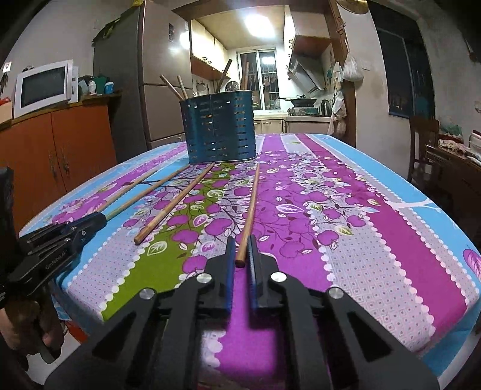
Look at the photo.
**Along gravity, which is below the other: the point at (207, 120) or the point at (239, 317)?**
The point at (239, 317)

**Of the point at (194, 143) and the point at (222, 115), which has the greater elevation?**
The point at (222, 115)

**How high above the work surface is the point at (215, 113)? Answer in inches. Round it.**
4 inches

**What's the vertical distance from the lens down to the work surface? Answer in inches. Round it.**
4 inches

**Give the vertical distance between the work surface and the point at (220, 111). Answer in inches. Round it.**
4 inches

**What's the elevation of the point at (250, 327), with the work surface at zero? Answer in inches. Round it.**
0 inches

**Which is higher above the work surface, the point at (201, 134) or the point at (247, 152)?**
The point at (201, 134)

